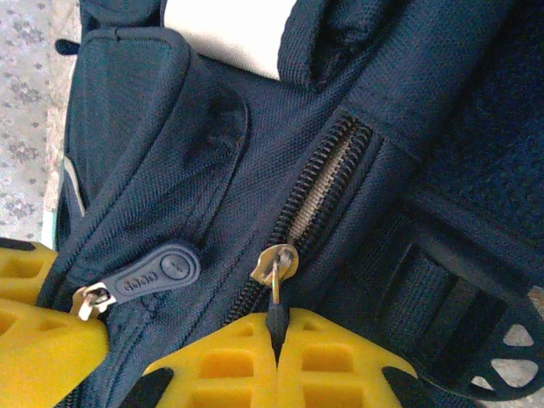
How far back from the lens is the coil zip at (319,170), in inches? 3.4 in
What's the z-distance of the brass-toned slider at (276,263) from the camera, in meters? 0.084 m
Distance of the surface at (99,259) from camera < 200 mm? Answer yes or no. yes
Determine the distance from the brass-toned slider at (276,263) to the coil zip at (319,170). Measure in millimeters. 26 mm
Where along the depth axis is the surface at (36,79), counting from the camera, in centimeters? 65.1 cm
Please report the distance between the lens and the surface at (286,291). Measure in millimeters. 90 mm
